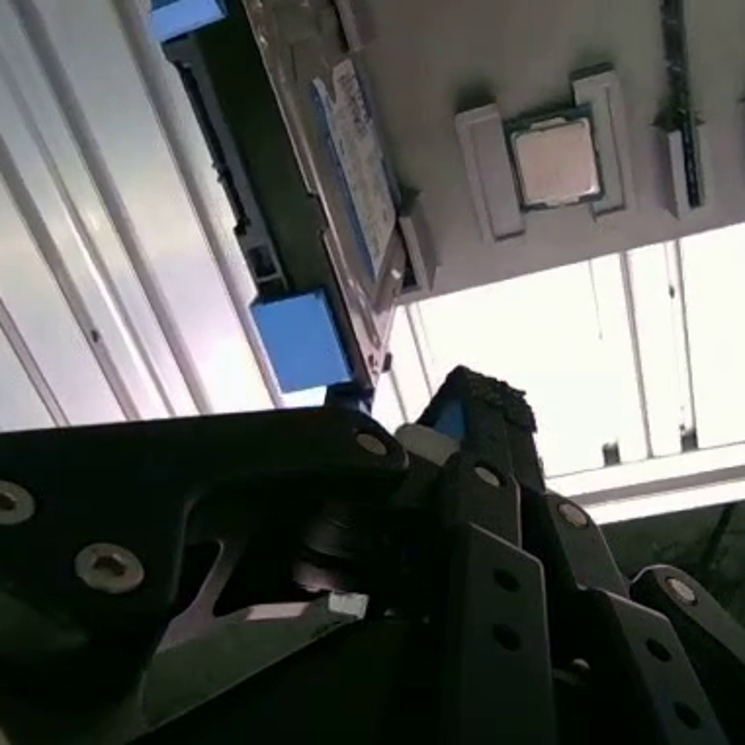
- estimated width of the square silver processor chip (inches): 1.2
